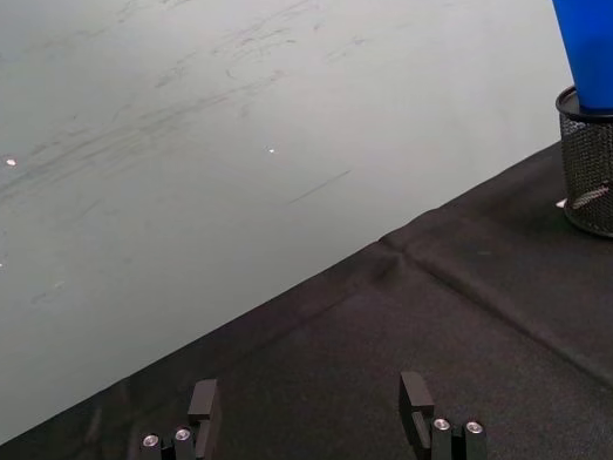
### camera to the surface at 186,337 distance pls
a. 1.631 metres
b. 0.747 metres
b.

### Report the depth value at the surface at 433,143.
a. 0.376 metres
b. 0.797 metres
b.

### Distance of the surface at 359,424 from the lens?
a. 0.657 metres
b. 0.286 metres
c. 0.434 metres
b.

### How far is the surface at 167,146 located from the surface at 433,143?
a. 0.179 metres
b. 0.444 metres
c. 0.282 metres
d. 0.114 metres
b.

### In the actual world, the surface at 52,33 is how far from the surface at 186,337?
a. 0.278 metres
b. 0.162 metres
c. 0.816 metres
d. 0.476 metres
d.

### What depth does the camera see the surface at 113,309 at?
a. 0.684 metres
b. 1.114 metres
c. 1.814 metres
a.

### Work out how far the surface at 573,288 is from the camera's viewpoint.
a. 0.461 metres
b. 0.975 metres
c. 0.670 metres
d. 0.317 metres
d.

